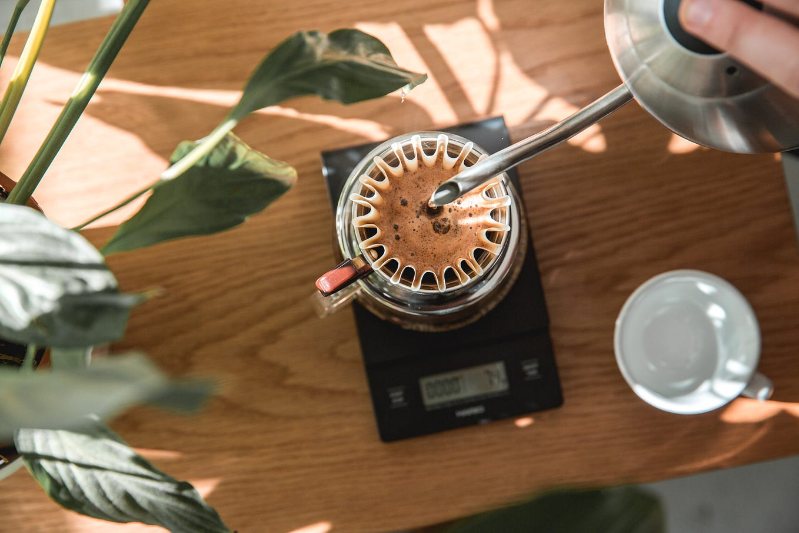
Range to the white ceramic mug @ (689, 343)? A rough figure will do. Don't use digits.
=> Fifty-four centimetres
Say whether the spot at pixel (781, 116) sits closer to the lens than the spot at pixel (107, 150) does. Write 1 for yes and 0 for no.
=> 1
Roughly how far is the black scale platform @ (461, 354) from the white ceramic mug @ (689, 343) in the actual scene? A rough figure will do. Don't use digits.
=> Fifteen centimetres
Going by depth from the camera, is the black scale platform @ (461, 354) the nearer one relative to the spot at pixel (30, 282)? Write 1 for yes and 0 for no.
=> 0
